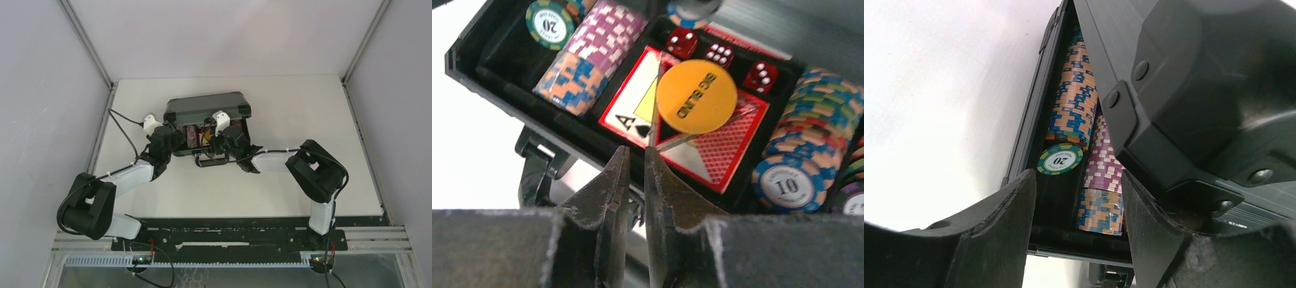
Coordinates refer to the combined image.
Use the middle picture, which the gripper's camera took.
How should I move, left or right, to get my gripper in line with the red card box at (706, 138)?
right
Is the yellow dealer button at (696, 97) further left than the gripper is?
no
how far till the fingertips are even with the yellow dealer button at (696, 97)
4.4 centimeters
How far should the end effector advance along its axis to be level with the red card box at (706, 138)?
2.8 centimeters
